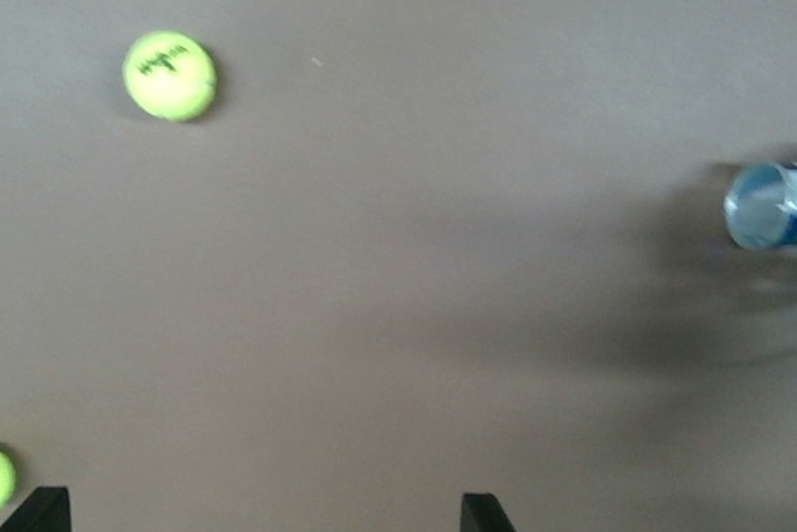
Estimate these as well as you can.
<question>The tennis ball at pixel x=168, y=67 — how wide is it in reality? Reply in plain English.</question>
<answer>A gripper closing on the tennis ball at pixel x=168, y=67 needs an opening of about 0.071 m.</answer>
